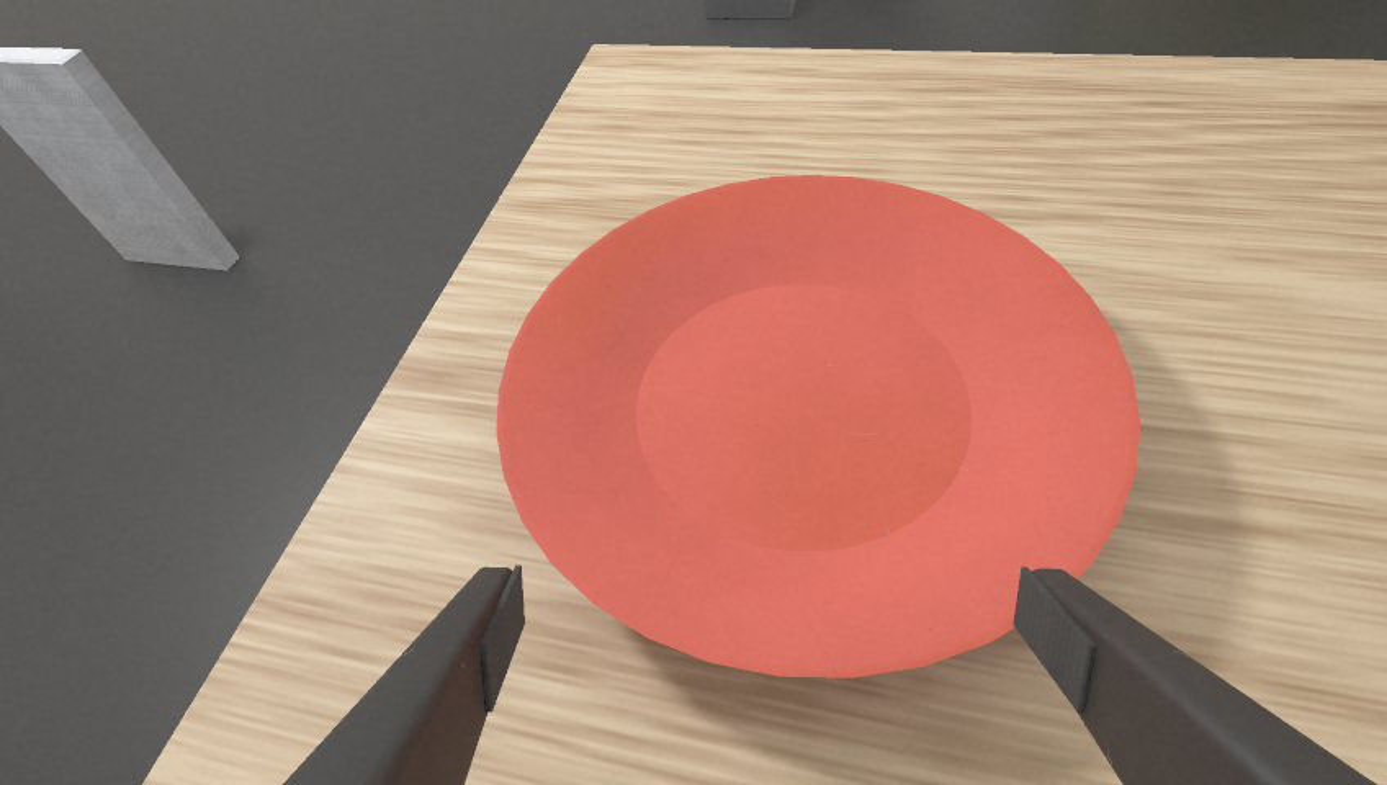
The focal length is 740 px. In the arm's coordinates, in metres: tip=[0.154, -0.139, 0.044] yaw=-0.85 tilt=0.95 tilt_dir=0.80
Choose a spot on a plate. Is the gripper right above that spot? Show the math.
Plate: pixel (816, 424)
Spot straight below the gripper: (776, 721)
Gap right in the picture ≈ 0.020 m
Gap up in the picture ≈ 0.096 m
Picture right, in the arm's axes = (cos(yaw), sin(yaw)) = (cos(-0.85), sin(-0.85)) = (0.660, -0.751)
Picture up, in the arm's axes = (-sin(yaw), cos(yaw)) = (0.751, 0.660)
Move = gap right × picture right + gap up × picture up = 0.020 × (0.660, -0.751) + 0.096 × (0.751, 0.660) = (0.085, 0.048) m
Goal = tip + move = (0.154, -0.139) + (0.085, 0.048) = (0.239, -0.091) m
Length of the move = √(0.085² + 0.048²) = 0.098 m
Lined up (within 0.02 m)? 0.098 ≥ 0.02, so no
